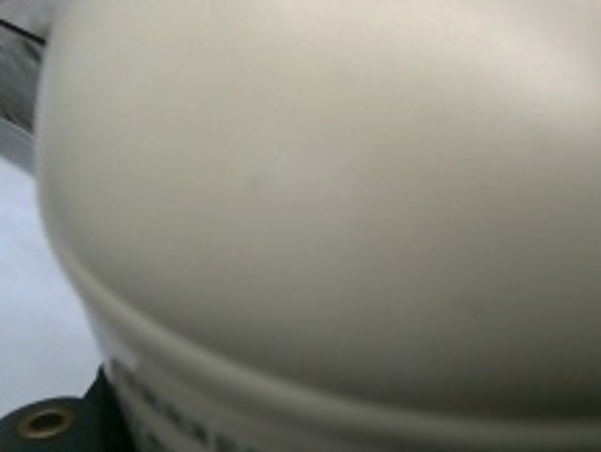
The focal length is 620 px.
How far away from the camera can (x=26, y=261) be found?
284 millimetres

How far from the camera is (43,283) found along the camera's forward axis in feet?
0.902

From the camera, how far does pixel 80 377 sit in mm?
244

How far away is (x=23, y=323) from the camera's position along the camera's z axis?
0.860 ft

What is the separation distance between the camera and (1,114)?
0.349m
